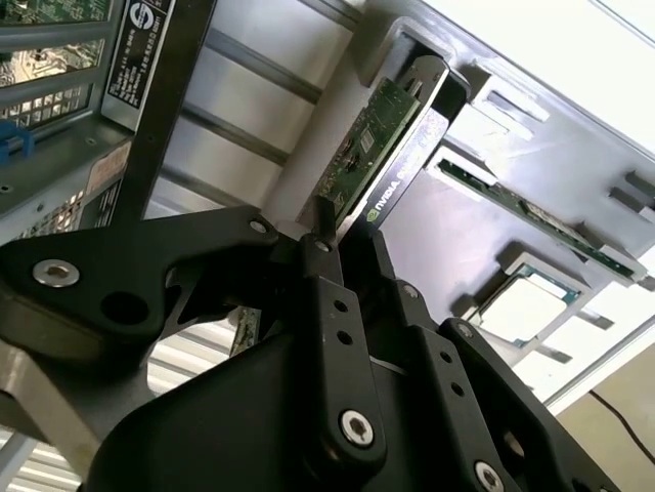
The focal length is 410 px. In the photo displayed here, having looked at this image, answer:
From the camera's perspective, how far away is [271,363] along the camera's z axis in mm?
76

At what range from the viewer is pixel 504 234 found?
242 mm

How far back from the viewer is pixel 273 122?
217 mm

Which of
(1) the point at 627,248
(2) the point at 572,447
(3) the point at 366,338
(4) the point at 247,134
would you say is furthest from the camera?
(1) the point at 627,248

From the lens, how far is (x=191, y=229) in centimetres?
9.5

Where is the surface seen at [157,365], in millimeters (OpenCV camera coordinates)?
(-134, 95, 319)

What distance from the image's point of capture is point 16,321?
60 mm

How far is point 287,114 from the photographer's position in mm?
215

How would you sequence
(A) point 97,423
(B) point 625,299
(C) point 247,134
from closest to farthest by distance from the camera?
(A) point 97,423 → (C) point 247,134 → (B) point 625,299

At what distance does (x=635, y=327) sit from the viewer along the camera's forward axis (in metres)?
0.29

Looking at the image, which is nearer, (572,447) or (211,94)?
(572,447)

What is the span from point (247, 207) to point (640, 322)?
30.3cm

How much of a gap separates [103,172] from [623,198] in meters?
0.27

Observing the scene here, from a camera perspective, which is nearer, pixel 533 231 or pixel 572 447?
pixel 572 447

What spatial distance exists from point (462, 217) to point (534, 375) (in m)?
0.16

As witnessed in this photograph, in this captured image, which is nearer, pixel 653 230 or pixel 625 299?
pixel 653 230

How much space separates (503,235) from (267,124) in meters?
0.15

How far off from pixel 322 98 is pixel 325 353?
0.17m

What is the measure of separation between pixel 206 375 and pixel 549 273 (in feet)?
0.76

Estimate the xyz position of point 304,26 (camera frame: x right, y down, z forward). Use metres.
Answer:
(-0.011, -0.105, 0.194)

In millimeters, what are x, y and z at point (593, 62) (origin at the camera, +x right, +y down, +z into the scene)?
(132, -91, 199)

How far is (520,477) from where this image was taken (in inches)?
3.22

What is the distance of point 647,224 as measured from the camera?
235 millimetres
